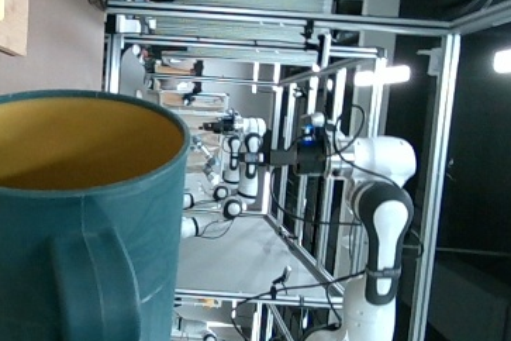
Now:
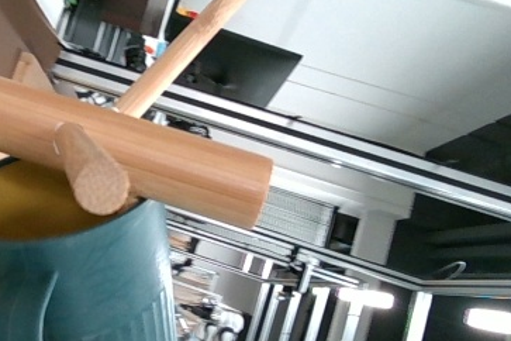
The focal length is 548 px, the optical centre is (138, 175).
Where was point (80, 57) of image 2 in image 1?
out of view
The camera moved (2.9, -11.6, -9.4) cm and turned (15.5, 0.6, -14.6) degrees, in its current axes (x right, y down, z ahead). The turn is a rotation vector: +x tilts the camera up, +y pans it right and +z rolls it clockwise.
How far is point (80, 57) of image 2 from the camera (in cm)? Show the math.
Same point in image 1: out of view, so can't triangulate
Depth by eye: about 85.5 cm
